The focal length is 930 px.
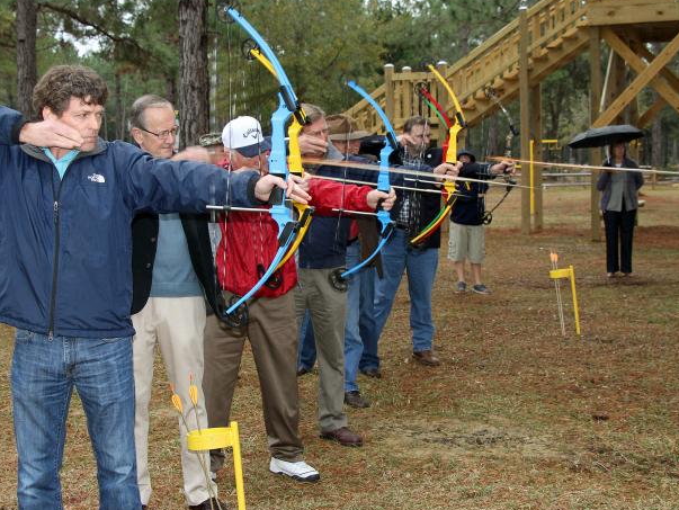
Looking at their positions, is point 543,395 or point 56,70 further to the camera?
point 543,395

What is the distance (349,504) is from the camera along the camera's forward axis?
4.28 metres

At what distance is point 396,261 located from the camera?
21.7 feet

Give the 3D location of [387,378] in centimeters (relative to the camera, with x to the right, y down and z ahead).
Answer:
(35, 89, 674)

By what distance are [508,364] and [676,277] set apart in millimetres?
5325

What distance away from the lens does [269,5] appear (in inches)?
1060

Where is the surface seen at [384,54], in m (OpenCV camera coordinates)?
(2.01, -8.94, 41.68)

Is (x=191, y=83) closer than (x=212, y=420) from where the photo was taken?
No

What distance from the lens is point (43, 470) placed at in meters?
3.08

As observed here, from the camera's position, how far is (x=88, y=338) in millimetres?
2994

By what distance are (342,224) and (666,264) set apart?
8995 millimetres

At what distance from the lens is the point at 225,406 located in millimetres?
4437

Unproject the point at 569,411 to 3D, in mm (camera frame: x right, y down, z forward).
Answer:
(1405, 958, 5753)

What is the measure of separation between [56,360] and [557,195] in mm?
31895

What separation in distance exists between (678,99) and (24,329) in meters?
14.1

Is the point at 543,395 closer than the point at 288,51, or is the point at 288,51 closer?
the point at 543,395

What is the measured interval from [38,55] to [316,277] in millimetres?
35734

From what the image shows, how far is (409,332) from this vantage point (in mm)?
8469

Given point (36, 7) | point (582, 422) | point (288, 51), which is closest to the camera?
point (582, 422)

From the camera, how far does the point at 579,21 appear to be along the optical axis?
52.9 feet

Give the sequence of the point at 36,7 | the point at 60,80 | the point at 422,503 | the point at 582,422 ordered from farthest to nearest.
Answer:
the point at 36,7 > the point at 582,422 > the point at 422,503 > the point at 60,80

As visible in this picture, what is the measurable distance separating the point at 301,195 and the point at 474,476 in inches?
83.7

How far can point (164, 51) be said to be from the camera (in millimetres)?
20443
